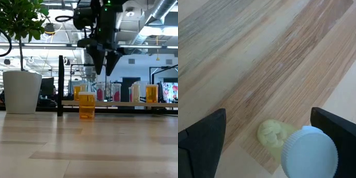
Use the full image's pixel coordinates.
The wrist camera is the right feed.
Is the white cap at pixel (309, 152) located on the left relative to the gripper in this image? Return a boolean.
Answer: false
